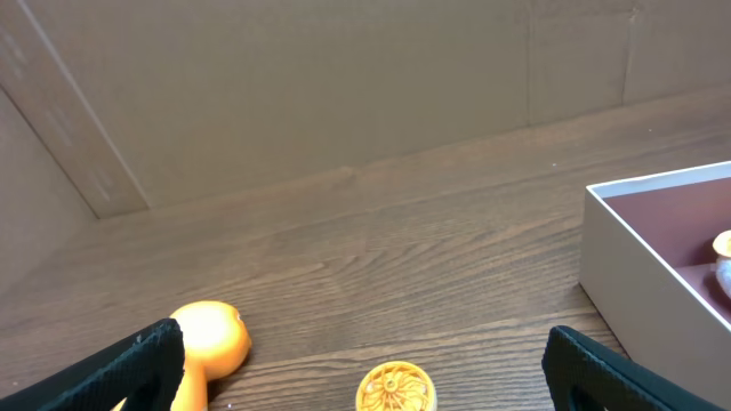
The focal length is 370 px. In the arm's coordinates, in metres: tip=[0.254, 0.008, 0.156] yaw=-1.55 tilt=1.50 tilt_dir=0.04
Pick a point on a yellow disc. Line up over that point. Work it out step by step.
Yellow disc: pixel (396, 386)
Where the gripper would land: below the image
Gap right in the image ≈ -0.011 m
Gap up in the image ≈ 0.081 m
Image right, in the arm's axes = (cos(yaw), sin(yaw)) = (cos(-1.55), sin(-1.55)) = (0.021, -1.000)
Image up, in the arm's axes = (-sin(yaw), cos(yaw)) = (1.000, 0.021)
Move = gap right · image right + gap up · image up = -0.011 · (0.021, -1.000) + 0.081 · (1.000, 0.021) = (0.081, 0.013) m
New position = tip + move = (0.254, 0.008) + (0.081, 0.013) = (0.335, 0.021) m
Distance to move = √(0.081² + 0.013²) = 0.082 m
Lined up before the move (within 0.02 m)? 0.082 ≥ 0.02, so no
